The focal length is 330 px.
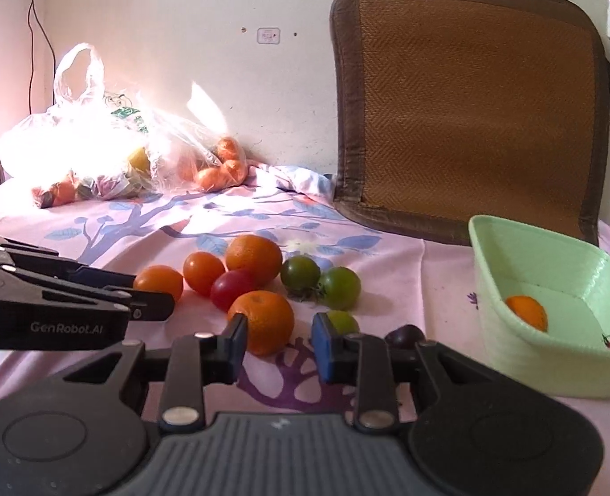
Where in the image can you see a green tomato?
(343, 321)

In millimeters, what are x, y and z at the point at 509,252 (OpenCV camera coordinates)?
(188, 5, 264)

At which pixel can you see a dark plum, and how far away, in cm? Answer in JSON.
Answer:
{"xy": [405, 336], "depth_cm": 17.3}

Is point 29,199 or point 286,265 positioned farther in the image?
point 29,199

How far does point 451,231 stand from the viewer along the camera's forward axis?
34.9 cm

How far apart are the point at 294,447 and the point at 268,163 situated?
46.2 cm

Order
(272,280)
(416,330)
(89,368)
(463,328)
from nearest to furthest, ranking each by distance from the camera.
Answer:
(89,368)
(416,330)
(463,328)
(272,280)

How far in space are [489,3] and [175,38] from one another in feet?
1.489

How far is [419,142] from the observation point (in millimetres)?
385

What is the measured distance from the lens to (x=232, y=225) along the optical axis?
330 millimetres

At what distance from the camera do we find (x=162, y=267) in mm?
206

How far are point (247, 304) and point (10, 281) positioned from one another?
122 mm

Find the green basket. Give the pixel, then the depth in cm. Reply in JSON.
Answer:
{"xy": [508, 349], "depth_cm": 15.1}

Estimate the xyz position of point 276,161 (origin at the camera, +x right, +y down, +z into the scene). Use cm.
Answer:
(-4.0, -12.7, 47.5)

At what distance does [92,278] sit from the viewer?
6.91 inches

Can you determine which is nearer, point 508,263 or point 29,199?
point 508,263

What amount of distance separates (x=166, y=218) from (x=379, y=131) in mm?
276

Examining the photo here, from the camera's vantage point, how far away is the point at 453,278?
0.269 meters

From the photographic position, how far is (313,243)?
0.305 m

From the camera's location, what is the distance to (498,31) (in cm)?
28.4
